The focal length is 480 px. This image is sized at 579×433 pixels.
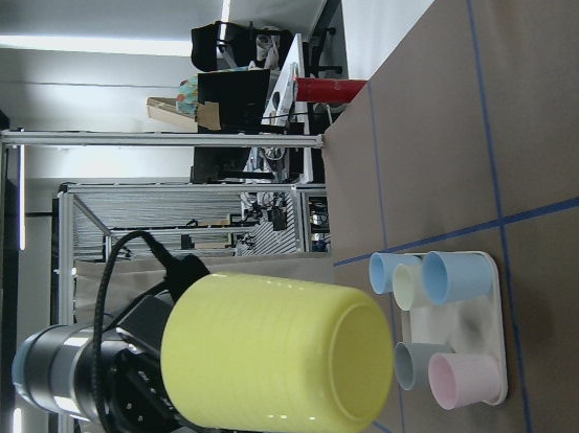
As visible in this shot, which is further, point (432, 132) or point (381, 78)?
point (381, 78)

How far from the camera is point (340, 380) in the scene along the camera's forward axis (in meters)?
0.184

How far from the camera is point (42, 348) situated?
0.362m

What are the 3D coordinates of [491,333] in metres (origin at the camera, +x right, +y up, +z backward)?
(0.291, -0.168, -0.696)

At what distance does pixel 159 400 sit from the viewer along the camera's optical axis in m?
0.307

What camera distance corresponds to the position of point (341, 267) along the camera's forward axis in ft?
4.484

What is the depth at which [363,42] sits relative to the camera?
1.414 m

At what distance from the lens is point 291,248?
2.141 metres

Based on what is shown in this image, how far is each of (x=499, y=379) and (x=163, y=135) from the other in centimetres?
107.2

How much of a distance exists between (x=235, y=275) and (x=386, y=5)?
119.4cm

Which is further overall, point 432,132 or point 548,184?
point 432,132

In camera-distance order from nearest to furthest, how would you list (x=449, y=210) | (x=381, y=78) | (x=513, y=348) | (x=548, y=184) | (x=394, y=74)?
1. (x=548, y=184)
2. (x=513, y=348)
3. (x=449, y=210)
4. (x=394, y=74)
5. (x=381, y=78)

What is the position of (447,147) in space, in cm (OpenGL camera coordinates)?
(26.3, 11.4, -80.7)

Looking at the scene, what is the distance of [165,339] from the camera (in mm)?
227

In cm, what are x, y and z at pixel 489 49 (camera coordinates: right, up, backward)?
(28.4, 23.8, -69.1)

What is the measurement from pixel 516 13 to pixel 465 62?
122 millimetres

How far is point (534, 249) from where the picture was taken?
2.011ft

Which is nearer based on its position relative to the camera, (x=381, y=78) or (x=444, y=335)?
(x=444, y=335)

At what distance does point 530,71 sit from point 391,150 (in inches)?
16.68

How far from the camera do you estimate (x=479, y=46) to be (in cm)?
71.6

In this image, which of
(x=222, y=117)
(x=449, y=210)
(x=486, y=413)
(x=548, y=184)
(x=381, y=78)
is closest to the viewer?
(x=548, y=184)

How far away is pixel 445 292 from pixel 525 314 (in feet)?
0.346

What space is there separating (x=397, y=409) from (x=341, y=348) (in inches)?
37.06
